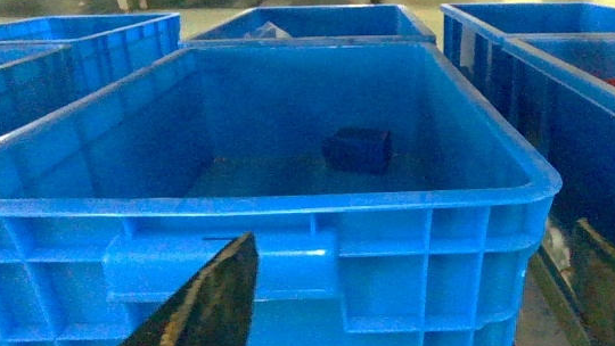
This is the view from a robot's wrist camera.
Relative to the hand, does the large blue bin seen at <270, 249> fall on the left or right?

left

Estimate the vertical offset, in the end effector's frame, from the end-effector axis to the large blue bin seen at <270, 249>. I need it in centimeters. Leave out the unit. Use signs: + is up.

-7.1

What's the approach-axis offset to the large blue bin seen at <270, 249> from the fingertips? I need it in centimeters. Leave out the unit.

7.8

